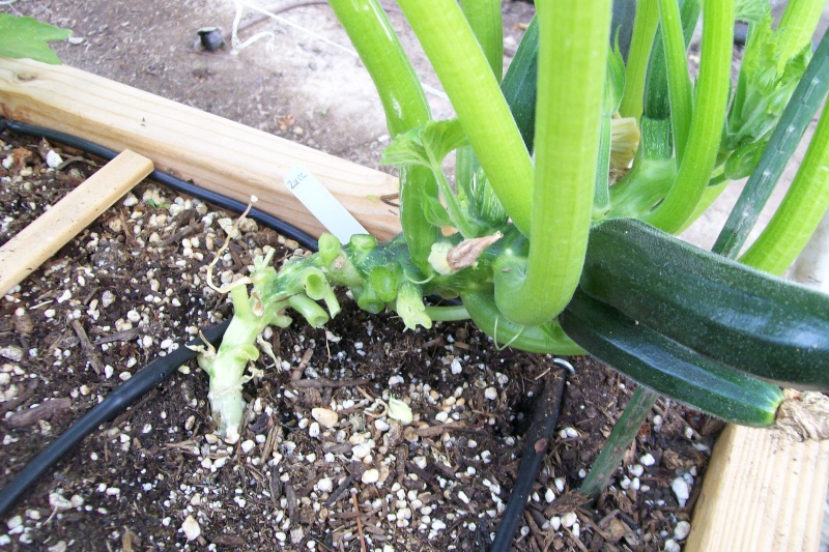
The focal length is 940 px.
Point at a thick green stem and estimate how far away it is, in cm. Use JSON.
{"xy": [516, 331], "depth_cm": 74.3}
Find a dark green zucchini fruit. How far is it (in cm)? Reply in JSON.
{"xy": [668, 365], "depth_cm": 63.3}
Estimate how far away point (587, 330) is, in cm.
65.8
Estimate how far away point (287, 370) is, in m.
0.829
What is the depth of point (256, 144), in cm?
93.2
